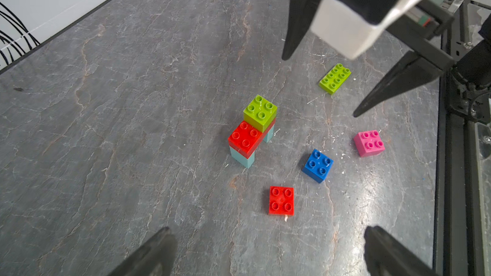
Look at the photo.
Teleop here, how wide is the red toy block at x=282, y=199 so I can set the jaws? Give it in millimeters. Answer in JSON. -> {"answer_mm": 32}
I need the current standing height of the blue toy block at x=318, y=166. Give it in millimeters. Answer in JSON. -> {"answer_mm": 24}
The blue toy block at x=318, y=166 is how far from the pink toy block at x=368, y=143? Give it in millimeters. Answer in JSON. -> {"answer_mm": 85}
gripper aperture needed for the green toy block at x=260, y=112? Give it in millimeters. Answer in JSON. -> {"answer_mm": 35}
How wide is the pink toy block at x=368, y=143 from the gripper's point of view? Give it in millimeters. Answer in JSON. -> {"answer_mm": 37}
